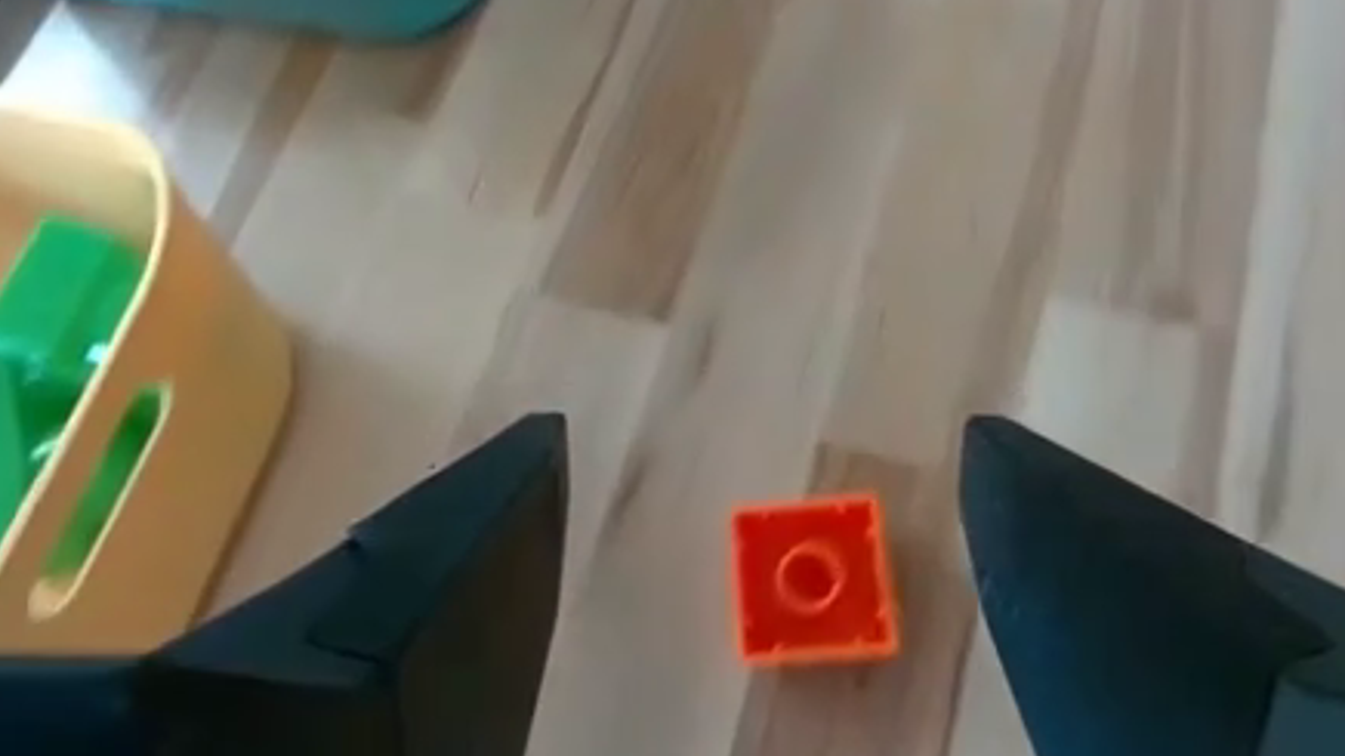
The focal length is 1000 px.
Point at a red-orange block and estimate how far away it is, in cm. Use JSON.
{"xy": [809, 578], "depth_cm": 20.9}
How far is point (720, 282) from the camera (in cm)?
26.0
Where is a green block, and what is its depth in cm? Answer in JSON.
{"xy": [20, 374], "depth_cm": 24.5}
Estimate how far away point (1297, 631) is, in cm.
6.3
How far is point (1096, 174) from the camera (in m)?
0.254
